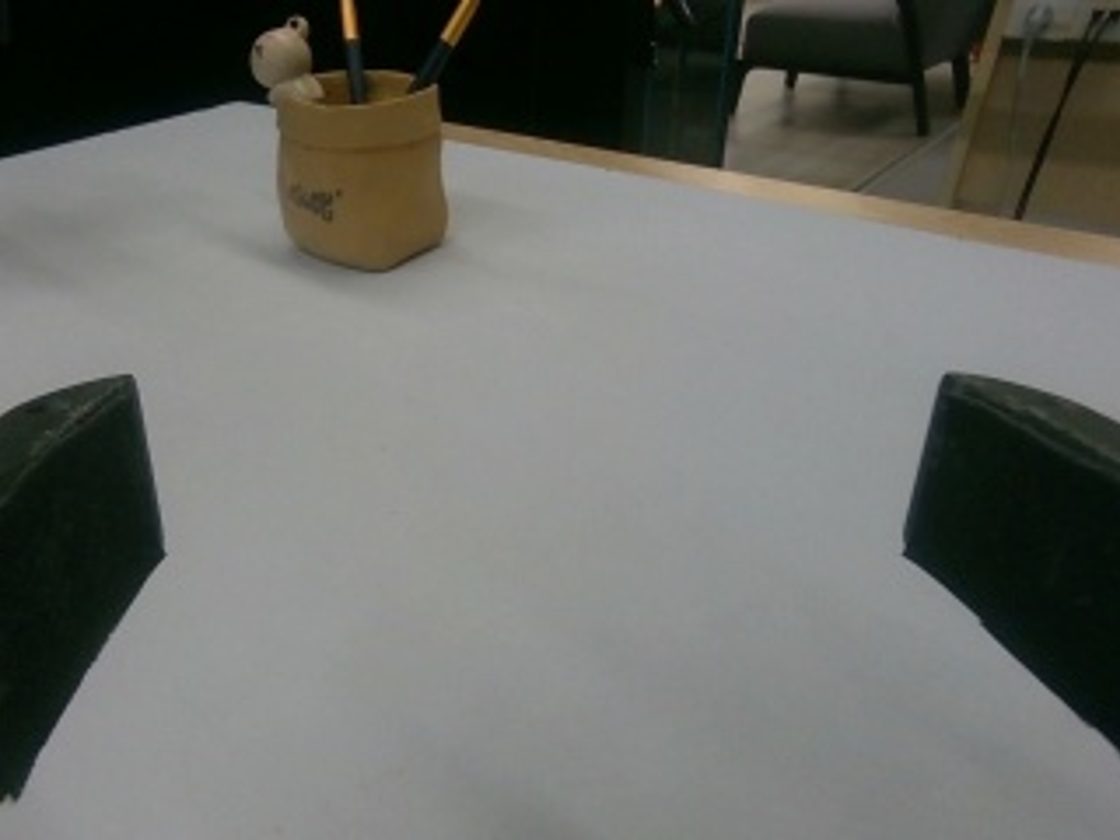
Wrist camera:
The z-distance from the camera to the tan pot is 34.6 centimeters.
The true width of the tan pot is 7.8 centimeters.
